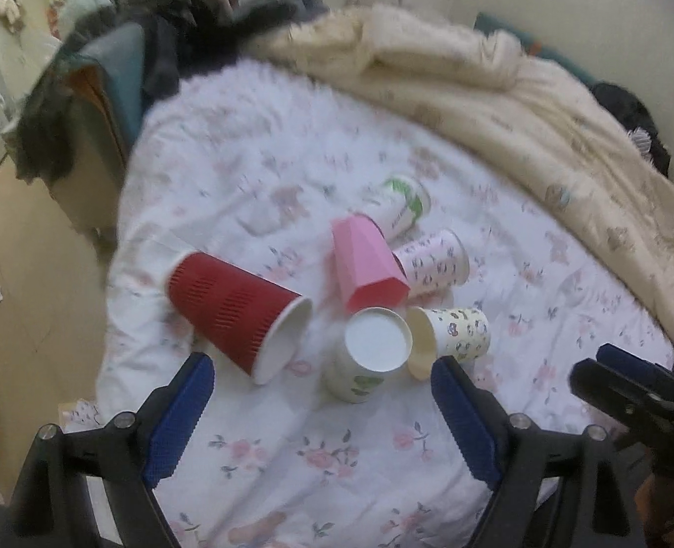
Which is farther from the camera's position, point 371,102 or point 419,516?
point 371,102

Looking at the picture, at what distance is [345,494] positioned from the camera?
21.0cm

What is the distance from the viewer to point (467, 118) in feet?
1.553

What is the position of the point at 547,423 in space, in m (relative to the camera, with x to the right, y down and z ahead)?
(0.237, 0.164, 0.250)

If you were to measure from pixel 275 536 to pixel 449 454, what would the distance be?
0.174 meters

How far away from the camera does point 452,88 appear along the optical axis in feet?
1.651

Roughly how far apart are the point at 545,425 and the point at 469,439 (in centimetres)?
28.3

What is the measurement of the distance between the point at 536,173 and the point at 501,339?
1.034ft

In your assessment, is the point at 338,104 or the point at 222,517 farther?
the point at 338,104

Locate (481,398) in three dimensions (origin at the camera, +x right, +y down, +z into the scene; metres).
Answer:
(0.046, 0.039, 0.083)

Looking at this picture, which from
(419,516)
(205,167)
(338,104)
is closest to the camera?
(419,516)

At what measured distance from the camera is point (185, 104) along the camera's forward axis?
0.472 meters

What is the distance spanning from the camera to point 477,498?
205mm

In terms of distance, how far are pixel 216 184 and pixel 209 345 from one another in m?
0.236

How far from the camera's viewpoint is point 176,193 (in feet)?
1.162

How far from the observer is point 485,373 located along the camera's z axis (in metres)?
0.288

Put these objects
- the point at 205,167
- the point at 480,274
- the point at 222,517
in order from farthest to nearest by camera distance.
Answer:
1. the point at 205,167
2. the point at 480,274
3. the point at 222,517

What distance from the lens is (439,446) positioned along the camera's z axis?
9.61 inches

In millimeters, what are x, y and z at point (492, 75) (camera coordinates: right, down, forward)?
(351, -437, 507)

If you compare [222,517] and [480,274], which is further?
[480,274]

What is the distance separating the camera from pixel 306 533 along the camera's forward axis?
0.183 metres

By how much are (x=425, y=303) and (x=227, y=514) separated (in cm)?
29.3

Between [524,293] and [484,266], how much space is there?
7.0 centimetres
